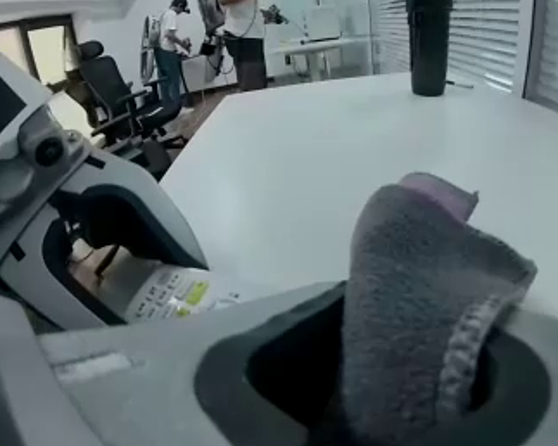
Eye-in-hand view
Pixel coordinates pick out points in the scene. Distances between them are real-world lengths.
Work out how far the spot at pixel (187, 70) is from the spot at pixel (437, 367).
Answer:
436.4 centimetres
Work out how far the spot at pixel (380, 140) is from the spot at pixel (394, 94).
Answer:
22.1 centimetres
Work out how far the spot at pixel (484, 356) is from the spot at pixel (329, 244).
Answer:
13.7 centimetres
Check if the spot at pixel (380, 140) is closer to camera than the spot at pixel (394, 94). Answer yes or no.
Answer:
Yes
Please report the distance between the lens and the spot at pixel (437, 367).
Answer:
7.2 centimetres
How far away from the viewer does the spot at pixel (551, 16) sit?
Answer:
17.1 centimetres
